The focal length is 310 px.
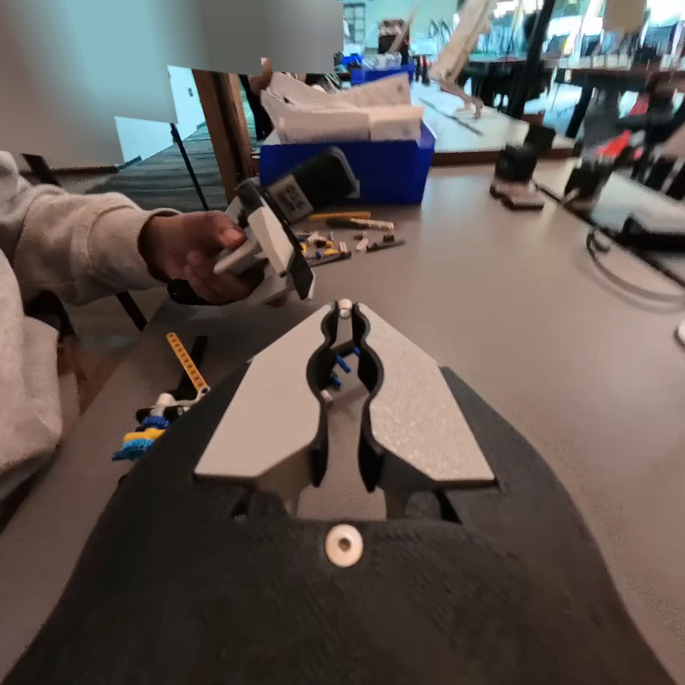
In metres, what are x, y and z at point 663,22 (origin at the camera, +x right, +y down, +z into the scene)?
(3.513, -3.508, 3.221)

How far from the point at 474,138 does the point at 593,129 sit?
9.932ft

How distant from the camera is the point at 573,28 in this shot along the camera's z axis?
3.727 meters

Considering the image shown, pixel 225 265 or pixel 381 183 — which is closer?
pixel 225 265

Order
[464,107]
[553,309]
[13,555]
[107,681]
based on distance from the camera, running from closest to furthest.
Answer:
1. [107,681]
2. [13,555]
3. [553,309]
4. [464,107]

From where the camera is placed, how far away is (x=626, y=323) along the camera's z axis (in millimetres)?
296

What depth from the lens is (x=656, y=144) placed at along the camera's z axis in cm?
208.2

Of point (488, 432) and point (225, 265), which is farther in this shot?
point (225, 265)

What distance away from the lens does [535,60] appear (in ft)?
3.895

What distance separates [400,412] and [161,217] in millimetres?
312

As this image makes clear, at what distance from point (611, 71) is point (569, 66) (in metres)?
0.511

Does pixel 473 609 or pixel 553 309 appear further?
pixel 553 309

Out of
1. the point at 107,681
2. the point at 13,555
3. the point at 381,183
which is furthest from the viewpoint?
the point at 381,183

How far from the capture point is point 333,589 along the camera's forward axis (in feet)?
0.152

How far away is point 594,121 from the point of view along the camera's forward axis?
264.4 centimetres

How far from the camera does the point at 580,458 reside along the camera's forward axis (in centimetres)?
20.6

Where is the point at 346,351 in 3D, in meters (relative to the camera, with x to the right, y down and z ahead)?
(0.003, 0.007, 0.278)

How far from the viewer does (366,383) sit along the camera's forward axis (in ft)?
0.361

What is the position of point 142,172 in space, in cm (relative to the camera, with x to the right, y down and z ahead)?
(-226.3, -192.3, 343.5)

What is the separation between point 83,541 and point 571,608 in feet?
0.818

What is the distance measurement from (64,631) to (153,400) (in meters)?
0.246

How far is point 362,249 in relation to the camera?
42.7 centimetres

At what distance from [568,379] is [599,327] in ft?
0.284
